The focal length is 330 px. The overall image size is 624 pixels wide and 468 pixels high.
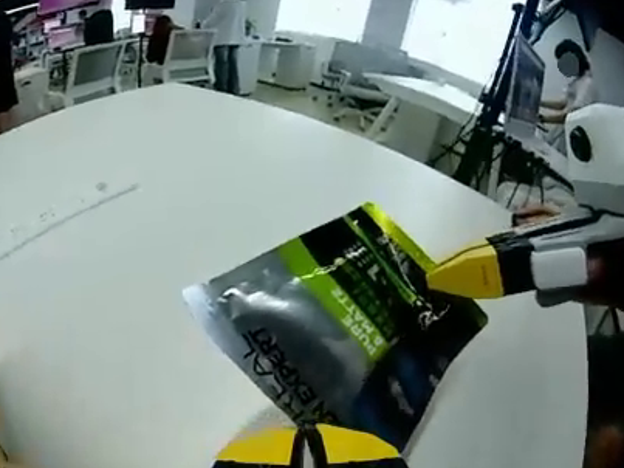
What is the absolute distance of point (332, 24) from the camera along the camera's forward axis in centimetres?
433.9

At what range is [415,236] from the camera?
1.248 feet

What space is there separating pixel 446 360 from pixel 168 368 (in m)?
0.178

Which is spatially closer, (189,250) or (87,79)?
(189,250)

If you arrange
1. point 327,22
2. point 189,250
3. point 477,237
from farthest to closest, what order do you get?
1. point 327,22
2. point 477,237
3. point 189,250

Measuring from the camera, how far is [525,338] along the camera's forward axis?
271mm

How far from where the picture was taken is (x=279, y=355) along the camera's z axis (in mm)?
133

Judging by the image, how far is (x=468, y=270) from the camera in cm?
16.5

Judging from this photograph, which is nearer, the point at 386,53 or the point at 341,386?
the point at 341,386

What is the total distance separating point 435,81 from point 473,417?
467.6cm

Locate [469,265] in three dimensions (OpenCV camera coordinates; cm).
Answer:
(8.7, 1.5, 16.5)

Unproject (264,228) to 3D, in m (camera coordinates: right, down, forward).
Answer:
(-0.049, -0.006, 0.338)

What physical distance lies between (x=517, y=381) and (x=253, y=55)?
4.366m

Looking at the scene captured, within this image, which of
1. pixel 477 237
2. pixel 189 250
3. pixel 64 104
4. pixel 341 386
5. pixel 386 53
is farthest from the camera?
pixel 386 53

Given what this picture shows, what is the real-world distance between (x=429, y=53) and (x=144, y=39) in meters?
3.607

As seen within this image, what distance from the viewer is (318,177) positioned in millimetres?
458

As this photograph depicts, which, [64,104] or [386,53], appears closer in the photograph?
[64,104]

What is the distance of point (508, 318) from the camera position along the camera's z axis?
290mm

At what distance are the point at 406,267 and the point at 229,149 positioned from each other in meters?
0.388

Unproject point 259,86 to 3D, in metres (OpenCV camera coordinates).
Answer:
(-0.762, -2.216, 4.481)

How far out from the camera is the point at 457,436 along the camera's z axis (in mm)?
181

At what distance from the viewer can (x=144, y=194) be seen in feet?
1.173

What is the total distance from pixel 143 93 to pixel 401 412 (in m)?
0.964
